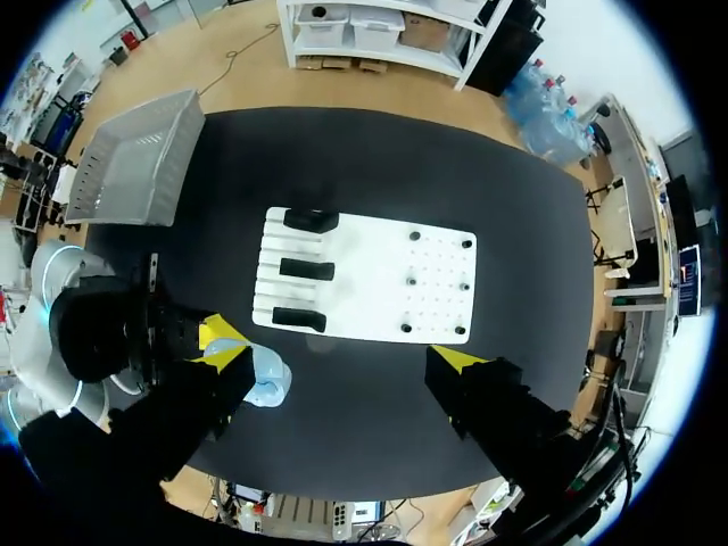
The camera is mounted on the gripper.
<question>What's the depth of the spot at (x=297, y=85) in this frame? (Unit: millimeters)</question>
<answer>1170mm</answer>
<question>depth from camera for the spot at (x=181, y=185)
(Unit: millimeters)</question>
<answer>309mm</answer>
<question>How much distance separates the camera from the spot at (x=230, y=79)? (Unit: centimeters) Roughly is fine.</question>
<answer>117cm</answer>
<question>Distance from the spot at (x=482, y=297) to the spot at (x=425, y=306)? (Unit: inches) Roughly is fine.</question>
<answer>4in</answer>
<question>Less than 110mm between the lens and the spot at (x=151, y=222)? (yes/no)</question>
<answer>no</answer>
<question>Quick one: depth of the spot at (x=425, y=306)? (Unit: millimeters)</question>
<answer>303mm</answer>
